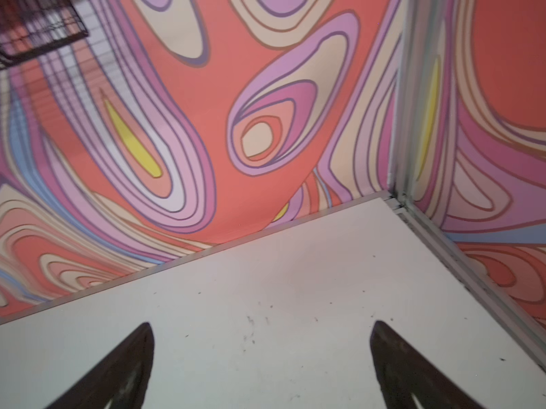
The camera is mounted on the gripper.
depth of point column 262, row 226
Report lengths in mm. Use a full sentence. The z-distance from the camera to point column 262, row 226 is 517 mm.
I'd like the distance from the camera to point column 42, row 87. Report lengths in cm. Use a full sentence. Along the camera's viewing axis, point column 42, row 87 is 31.0 cm out.
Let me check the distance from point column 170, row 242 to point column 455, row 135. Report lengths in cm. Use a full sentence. The direct distance between point column 170, row 242 and point column 455, row 135 works out to 54.8 cm.
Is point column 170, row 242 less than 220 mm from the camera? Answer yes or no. no
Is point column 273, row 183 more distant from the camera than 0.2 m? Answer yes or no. yes
